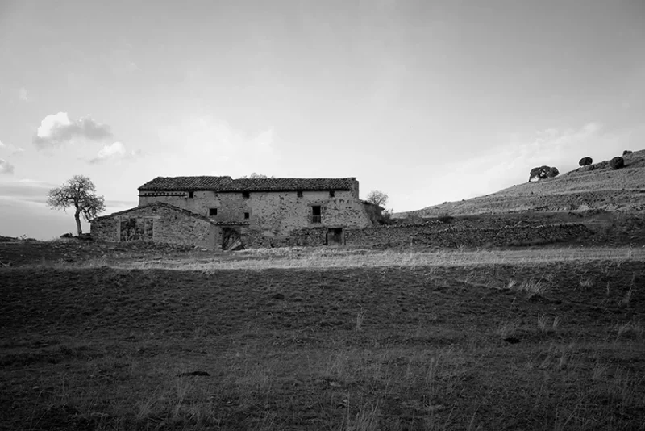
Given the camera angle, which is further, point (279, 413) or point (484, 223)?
point (484, 223)

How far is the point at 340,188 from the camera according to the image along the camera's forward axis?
36875mm

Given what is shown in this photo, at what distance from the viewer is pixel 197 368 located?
7000mm

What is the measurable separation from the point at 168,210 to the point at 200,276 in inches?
809

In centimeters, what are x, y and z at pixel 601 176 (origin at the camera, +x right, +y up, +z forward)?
(4446, 624, 6075)

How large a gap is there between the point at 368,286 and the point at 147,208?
83.9 feet

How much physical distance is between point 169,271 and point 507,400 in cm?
1237

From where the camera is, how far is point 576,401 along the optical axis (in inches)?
217

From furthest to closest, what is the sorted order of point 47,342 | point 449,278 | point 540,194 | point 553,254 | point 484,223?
point 540,194, point 484,223, point 553,254, point 449,278, point 47,342

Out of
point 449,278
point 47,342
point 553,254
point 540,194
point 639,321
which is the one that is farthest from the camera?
point 540,194

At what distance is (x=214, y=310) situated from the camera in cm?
1107

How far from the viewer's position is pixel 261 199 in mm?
37812

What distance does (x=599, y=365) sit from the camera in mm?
6969

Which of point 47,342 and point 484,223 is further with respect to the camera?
point 484,223

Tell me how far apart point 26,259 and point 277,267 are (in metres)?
14.5

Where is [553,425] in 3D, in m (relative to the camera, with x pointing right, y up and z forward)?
(2.96, -2.69, 4.88)

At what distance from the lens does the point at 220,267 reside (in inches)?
627

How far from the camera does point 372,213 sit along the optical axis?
132ft

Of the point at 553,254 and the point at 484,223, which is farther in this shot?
the point at 484,223

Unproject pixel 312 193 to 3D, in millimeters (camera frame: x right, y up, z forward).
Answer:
(-994, 2186, 37531)

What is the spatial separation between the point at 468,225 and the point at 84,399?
33018mm

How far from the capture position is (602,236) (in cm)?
2650

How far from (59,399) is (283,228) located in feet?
105
